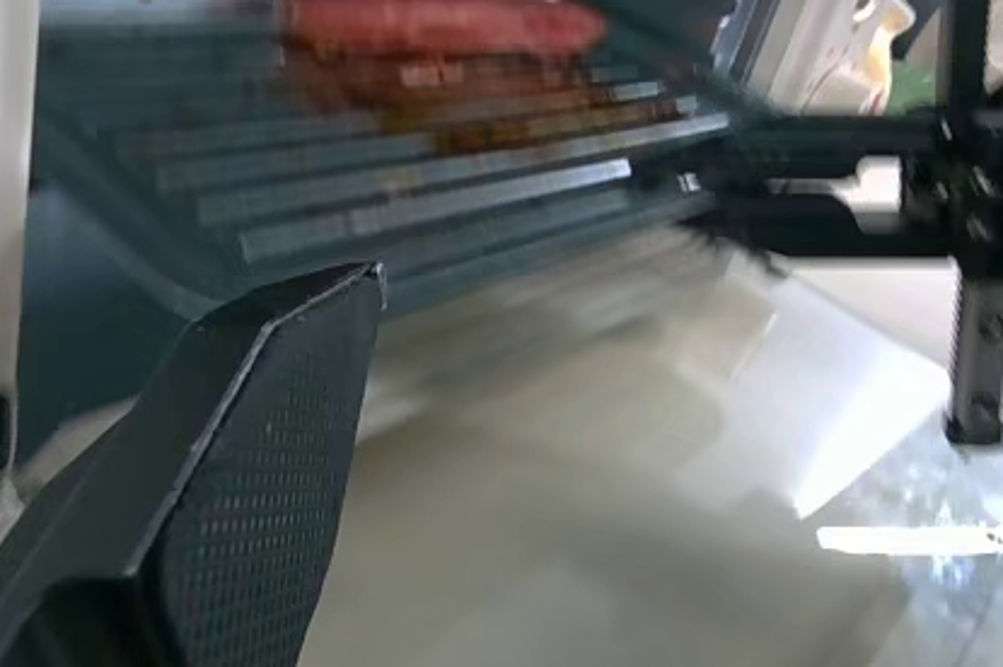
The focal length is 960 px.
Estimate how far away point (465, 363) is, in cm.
29.0
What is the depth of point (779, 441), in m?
0.305
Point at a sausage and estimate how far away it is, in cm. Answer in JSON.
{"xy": [329, 13], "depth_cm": 27.9}
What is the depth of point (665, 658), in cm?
22.1
